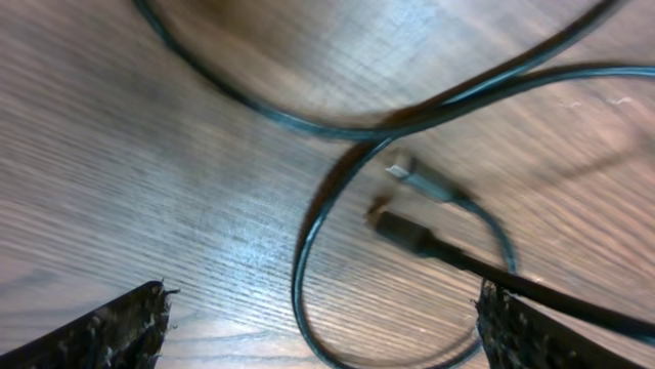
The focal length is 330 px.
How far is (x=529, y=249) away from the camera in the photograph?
0.154m

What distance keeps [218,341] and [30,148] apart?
0.110 meters

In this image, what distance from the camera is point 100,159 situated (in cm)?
11.4

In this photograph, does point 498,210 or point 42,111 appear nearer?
point 42,111

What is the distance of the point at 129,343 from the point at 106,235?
6.4cm

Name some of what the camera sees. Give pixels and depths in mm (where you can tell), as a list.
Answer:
- silver plug (420, 180): 131 mm
- black plug (401, 230): 137 mm
- cables (297, 256)

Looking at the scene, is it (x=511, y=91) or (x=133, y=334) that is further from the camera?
(x=511, y=91)

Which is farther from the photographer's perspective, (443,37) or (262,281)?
(262,281)

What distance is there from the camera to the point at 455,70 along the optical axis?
114 millimetres

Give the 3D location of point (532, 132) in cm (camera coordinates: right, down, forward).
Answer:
(7.9, -2.0, 12.8)

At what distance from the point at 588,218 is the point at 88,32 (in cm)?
20.6

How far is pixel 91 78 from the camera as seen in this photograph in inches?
4.06

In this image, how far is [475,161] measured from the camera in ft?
0.427

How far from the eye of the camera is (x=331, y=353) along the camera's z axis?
0.170m

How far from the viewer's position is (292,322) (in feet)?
0.515

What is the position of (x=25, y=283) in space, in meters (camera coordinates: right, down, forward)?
(-0.122, 0.039, 0.132)

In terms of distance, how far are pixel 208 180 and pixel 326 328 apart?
9.2cm

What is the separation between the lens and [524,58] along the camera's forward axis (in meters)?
0.114
